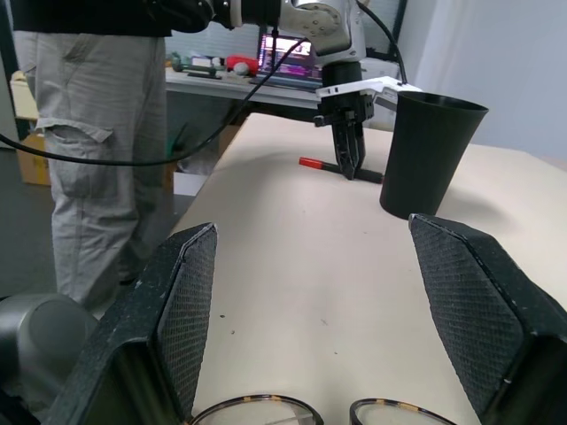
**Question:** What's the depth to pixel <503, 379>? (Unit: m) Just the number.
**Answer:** 0.062

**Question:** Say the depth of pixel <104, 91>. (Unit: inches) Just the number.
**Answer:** 29.2

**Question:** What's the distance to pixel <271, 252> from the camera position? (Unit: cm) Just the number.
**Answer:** 27.8

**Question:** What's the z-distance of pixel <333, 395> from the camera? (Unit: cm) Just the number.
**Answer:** 16.9

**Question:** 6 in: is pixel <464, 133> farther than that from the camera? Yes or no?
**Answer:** yes

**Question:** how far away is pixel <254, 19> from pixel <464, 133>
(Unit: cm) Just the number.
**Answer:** 25.7

